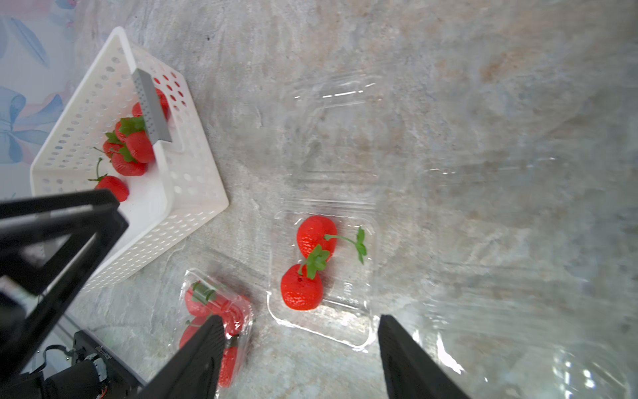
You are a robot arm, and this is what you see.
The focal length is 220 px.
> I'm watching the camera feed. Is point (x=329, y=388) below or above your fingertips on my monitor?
Below
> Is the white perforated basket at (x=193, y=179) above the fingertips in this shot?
Yes
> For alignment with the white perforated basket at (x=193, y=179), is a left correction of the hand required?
Yes
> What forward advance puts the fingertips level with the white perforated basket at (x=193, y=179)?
About 15.7 centimetres
